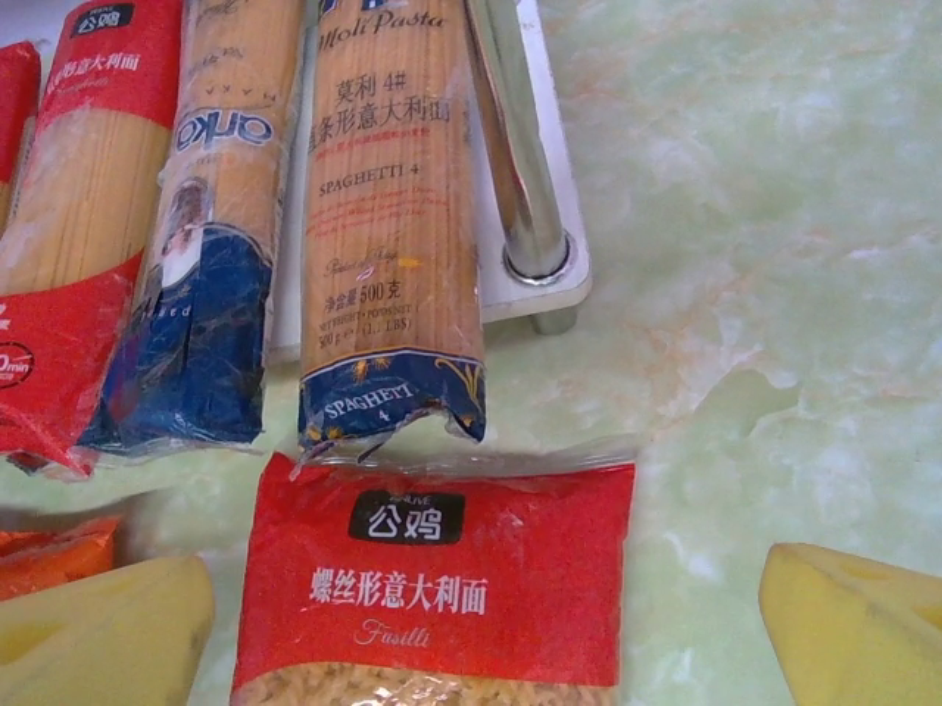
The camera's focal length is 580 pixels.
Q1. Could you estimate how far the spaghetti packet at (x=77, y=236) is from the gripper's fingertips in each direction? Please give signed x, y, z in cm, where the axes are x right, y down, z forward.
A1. (-18.9, -9.2, 17.4)

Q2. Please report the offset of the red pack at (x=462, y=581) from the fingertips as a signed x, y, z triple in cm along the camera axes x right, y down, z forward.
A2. (-0.7, 5.4, 13.5)

